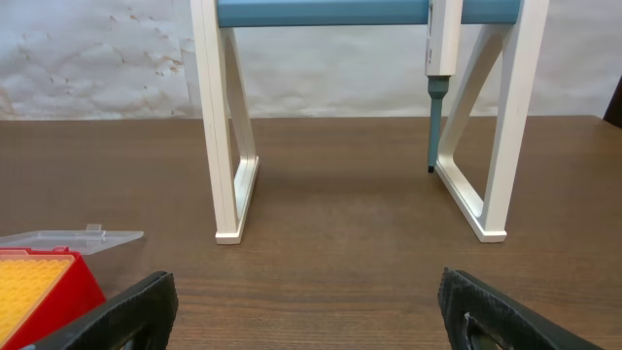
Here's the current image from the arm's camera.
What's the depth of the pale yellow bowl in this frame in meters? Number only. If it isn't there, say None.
None
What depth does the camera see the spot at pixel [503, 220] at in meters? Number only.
0.336
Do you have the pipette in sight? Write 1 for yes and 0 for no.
1
